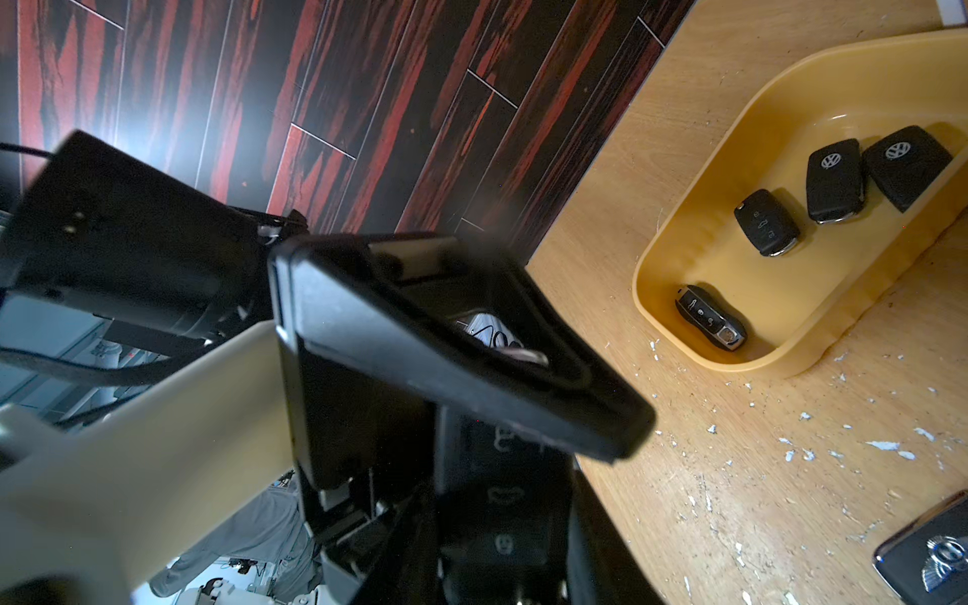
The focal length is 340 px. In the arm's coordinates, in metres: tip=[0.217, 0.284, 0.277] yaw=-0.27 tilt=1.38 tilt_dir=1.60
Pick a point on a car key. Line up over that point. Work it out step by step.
Car key: at (499, 492)
Spot straight below the gripper: (863, 577)
Offset right in the image ≈ 0.017 m (measured in the arm's xy plane; from this camera angle, the point appears left of the landing spot)
Offset up in the image ≈ -0.006 m (measured in the arm's xy plane; from this camera angle, the point appears above the landing spot)
Image right, in the arm's axes = (cos(yaw), sin(yaw)) = (cos(-0.27), sin(-0.27)) = (0.964, -0.267)
Image up, in the arm's axes = (-sin(yaw), cos(yaw)) = (0.267, 0.964)
Move = offset right × image right + offset up × image up = 0.017 × (0.964, -0.267) + (-0.006) × (0.267, 0.964) = (0.015, -0.010) m
Target = tip + move = (0.217, 0.284) + (0.015, -0.010) = (0.232, 0.274) m
Length of the move = √(0.015² + (-0.010)²) = 0.018 m
Lined up before the move (within 0.02 m)? 0.018 < 0.02, so yes
